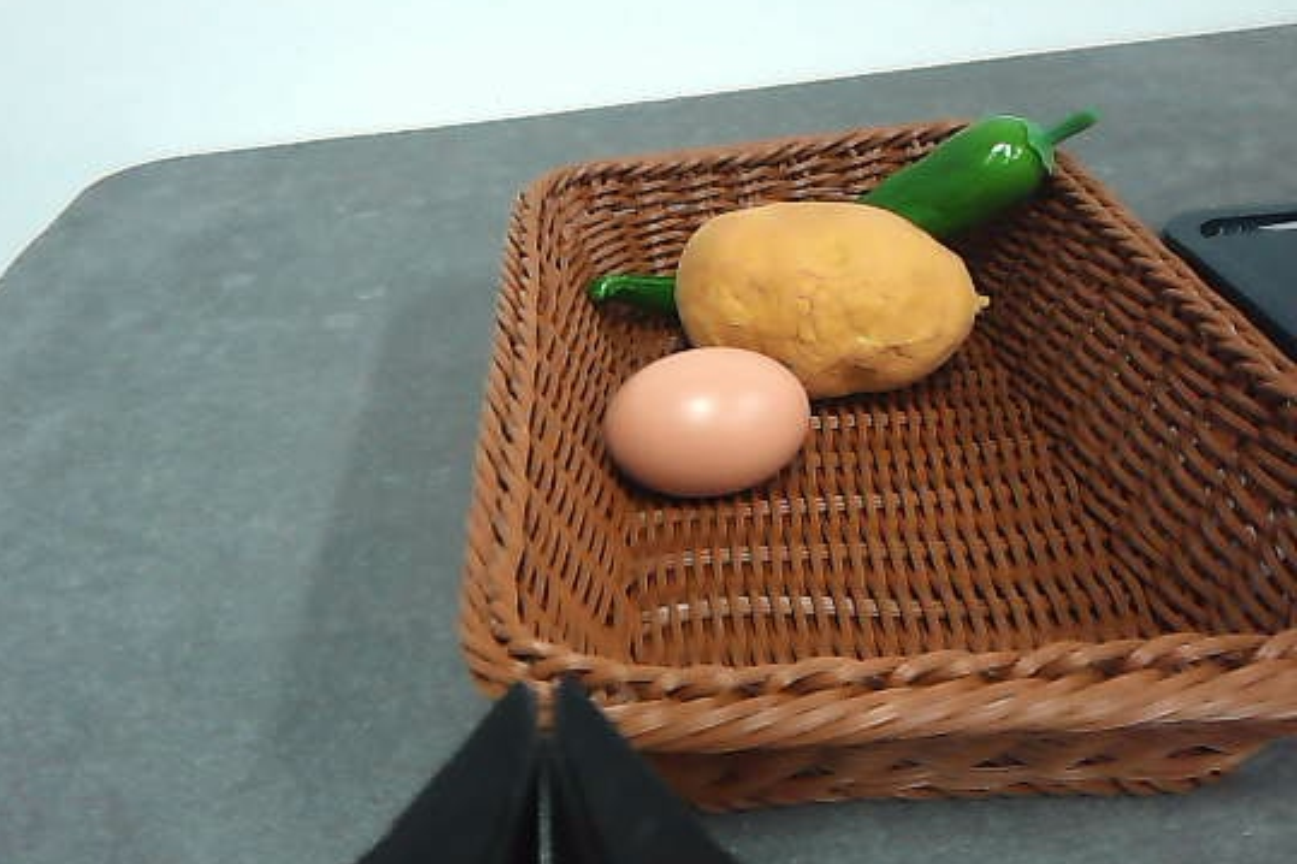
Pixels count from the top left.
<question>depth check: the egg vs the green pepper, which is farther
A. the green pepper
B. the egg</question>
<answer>A</answer>
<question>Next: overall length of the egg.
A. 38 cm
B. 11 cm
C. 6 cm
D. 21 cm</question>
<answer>C</answer>
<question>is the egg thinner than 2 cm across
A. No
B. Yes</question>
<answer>A</answer>
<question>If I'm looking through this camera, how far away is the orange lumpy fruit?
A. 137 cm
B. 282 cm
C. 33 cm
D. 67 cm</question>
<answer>C</answer>
